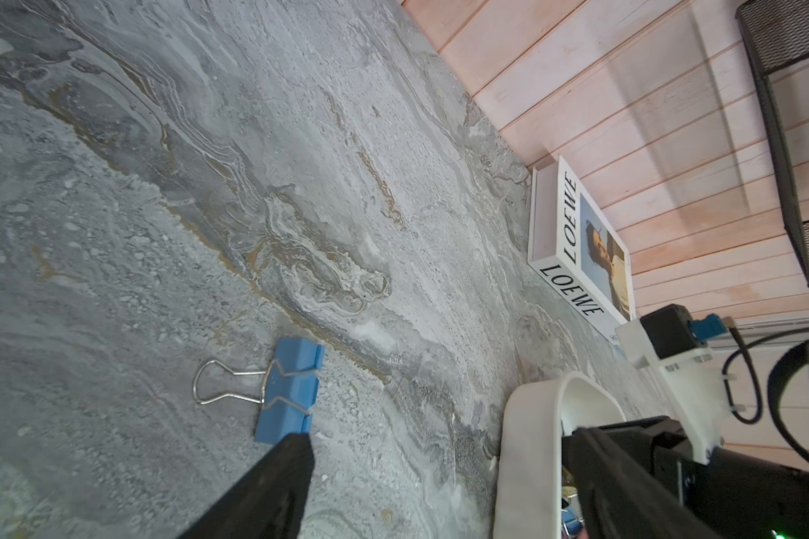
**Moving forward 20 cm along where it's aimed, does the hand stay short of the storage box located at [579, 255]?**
Yep.

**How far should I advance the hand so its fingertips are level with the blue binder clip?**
5.3 cm.

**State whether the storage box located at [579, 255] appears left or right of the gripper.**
Right.

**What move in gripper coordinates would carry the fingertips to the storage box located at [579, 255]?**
Right: 18.4 cm, down: 10.3 cm and forward: 32.4 cm.

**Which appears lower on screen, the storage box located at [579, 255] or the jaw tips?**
The jaw tips.

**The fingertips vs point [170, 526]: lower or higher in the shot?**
Higher.

